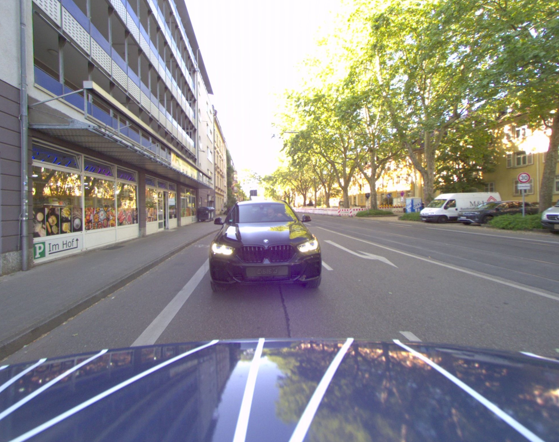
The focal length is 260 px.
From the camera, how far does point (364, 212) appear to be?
35.2 meters

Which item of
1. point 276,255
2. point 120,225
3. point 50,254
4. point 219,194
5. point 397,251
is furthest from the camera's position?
point 219,194

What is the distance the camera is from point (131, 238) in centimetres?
1079

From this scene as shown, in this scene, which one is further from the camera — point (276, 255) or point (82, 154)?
point (82, 154)

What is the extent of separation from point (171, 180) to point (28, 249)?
10.8 meters

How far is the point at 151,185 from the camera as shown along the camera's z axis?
1359cm

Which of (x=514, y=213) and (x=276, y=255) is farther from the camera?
(x=514, y=213)

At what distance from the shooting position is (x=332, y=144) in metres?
35.0

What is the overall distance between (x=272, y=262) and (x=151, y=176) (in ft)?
35.9

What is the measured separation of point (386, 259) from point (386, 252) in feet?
4.10

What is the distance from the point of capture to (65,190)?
2185 centimetres

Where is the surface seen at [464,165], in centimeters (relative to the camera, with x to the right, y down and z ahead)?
(2115, -644, 3144)

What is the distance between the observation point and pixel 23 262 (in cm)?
527

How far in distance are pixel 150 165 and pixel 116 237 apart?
3.00m

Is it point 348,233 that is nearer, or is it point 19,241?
point 19,241

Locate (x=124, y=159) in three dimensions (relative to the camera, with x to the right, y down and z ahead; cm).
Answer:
(-529, -208, 841)

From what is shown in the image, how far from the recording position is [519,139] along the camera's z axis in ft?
93.6

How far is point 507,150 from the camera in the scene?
30.0 metres

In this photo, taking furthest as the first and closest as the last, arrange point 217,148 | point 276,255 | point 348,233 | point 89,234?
point 217,148 > point 348,233 > point 89,234 > point 276,255

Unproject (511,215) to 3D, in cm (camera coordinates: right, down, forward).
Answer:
(1506, -41, 1828)

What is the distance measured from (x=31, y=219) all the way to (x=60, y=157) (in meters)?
2.00

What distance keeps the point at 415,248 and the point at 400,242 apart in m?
1.39

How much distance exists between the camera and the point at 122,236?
9.96 metres
